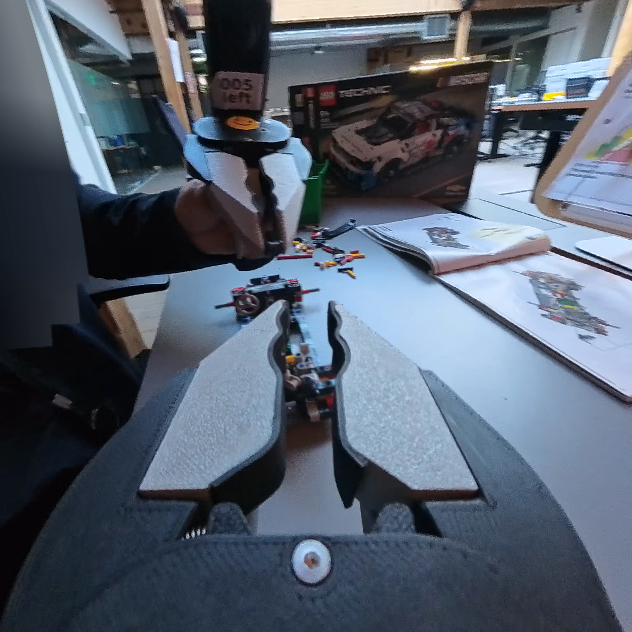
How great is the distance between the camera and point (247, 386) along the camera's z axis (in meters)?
0.09

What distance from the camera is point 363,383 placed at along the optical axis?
0.09 m

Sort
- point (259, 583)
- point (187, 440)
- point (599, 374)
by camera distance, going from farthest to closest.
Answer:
point (599, 374) → point (187, 440) → point (259, 583)

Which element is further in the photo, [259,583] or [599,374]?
[599,374]

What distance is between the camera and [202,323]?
1.342 ft

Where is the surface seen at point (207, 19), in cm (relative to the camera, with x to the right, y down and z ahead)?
(-7.1, -19.1, 22.4)

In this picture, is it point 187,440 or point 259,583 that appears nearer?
point 259,583

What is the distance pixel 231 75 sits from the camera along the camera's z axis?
25.5 cm

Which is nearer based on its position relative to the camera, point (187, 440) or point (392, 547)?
point (392, 547)

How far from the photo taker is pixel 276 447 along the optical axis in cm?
7.2

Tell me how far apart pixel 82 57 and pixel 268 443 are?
7.31 m

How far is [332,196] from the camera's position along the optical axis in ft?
3.12

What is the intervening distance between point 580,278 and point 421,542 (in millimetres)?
498

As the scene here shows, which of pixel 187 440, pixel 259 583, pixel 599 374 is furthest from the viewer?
pixel 599 374

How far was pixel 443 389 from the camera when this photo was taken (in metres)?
0.09

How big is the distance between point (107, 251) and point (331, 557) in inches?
17.14

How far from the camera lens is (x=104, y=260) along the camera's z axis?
397 mm

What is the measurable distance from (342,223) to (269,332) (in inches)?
25.89

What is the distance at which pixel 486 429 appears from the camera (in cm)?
7.6

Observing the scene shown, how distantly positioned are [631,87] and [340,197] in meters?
0.60

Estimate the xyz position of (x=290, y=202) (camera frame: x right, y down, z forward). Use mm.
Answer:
(-17, -72, 216)

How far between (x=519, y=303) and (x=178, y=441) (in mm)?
411

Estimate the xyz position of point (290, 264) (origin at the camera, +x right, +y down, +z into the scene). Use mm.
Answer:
(-43, -84, 555)
